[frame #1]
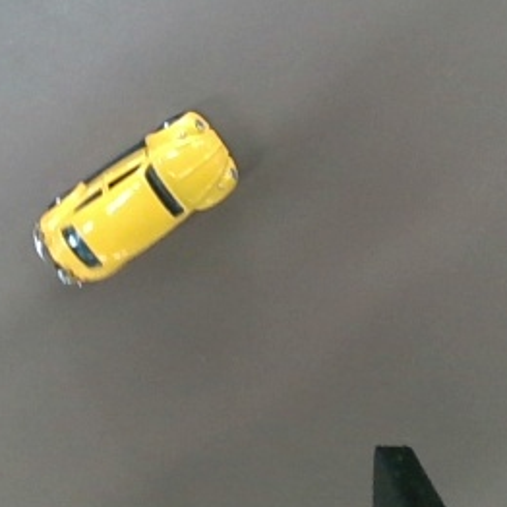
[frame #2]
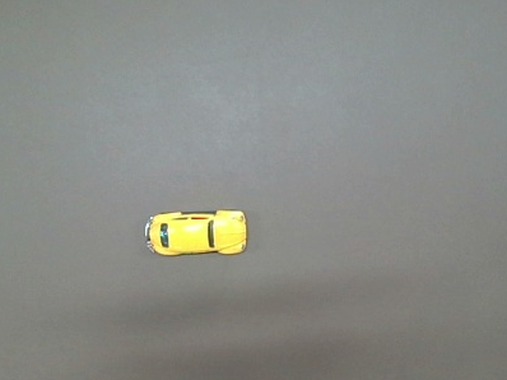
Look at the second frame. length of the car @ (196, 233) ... 4.4 inches
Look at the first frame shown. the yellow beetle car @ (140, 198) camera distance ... 14.7 inches
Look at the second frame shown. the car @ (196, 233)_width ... 1.8 inches
